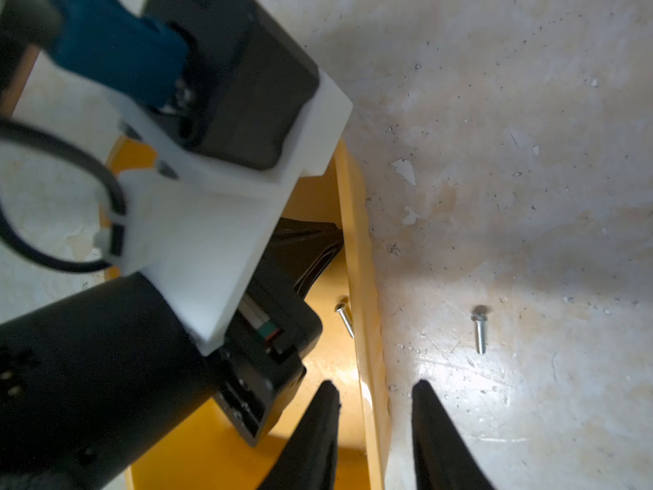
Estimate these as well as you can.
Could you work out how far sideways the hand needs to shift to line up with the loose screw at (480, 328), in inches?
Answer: Right 2.8 inches
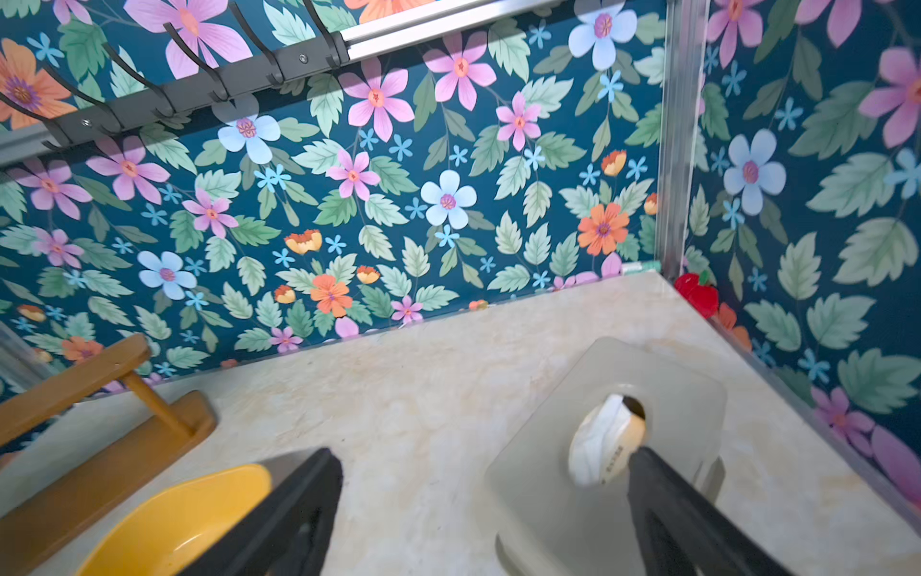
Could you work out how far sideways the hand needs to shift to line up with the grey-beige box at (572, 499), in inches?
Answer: Right 2.7 inches
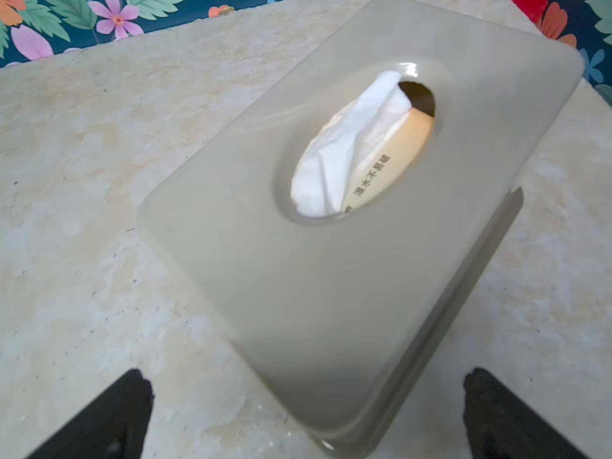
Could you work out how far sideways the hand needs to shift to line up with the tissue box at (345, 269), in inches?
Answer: Right 0.7 inches
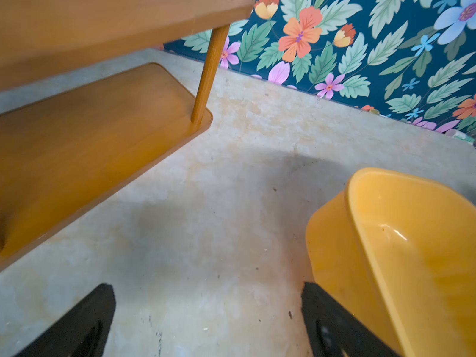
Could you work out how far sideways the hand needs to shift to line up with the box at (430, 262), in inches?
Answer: Right 10.1 inches
